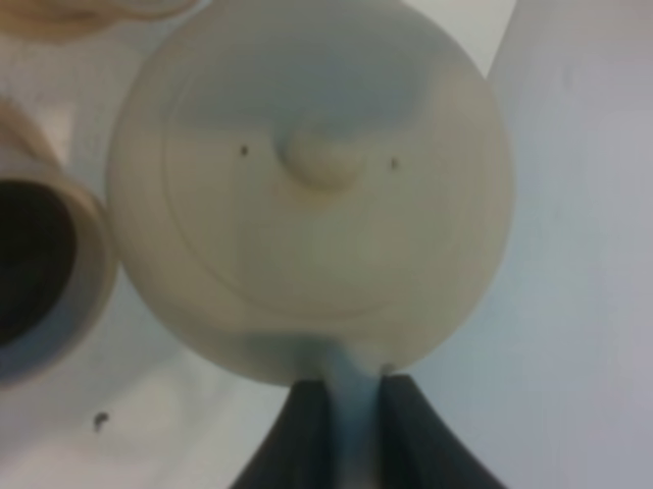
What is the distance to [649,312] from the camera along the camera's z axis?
34.7cm

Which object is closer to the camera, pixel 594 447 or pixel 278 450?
pixel 278 450

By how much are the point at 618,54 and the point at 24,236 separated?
34.5cm

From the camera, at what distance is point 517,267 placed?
0.39 m

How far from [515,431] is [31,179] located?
0.33m

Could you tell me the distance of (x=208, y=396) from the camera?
0.879ft

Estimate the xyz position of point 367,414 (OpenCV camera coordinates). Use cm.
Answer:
(0.8, 2.9, 10.8)

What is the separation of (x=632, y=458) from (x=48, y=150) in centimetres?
33.7

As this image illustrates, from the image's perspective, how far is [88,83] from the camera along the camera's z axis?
17.2 cm

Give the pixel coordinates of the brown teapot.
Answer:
[311, 195]

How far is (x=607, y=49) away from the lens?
1.210 feet

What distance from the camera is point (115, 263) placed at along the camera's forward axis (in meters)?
0.15

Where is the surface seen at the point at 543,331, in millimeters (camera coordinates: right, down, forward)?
(132, 51, 374)

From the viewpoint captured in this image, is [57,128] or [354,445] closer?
[354,445]

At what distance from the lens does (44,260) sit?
15.4 centimetres

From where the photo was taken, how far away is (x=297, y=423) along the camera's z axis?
9.7 cm

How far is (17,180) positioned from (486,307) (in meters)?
0.31

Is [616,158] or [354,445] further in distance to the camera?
[616,158]
